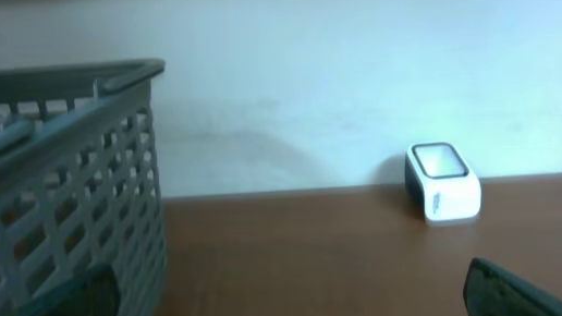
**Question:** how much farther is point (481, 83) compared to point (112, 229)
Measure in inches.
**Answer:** 11.8 inches

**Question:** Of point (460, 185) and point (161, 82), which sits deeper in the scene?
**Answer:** point (161, 82)

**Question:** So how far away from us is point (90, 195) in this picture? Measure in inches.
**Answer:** 10.6 inches

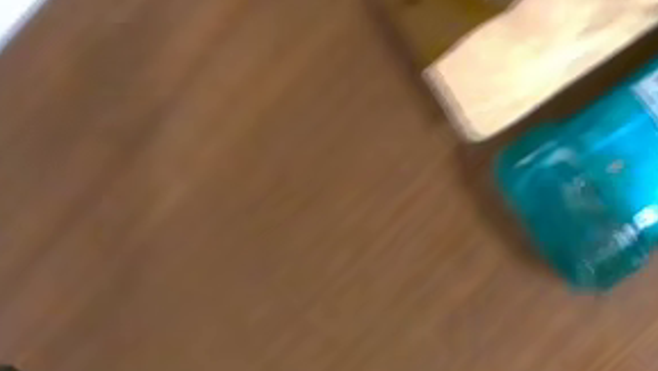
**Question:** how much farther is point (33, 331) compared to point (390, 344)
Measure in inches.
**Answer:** 2.3 inches

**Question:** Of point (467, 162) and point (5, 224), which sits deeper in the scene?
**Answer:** point (5, 224)

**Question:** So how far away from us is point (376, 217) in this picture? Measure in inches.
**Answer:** 14.5 inches

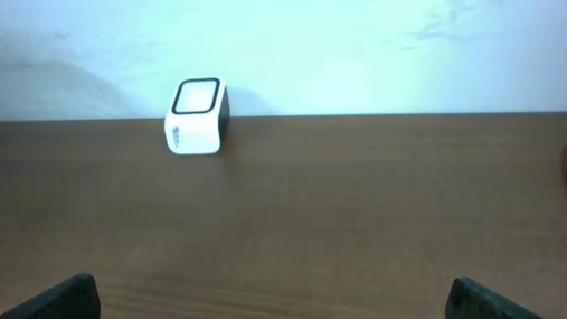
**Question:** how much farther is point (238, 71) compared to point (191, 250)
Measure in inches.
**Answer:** 9.2 inches

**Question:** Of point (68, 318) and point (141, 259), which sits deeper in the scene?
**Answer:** point (141, 259)

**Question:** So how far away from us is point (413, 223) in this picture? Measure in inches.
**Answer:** 16.8 inches

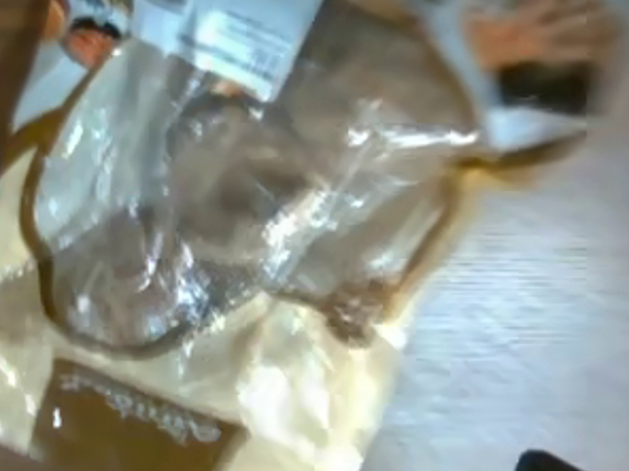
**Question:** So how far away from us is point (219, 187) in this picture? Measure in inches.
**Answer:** 7.6 inches

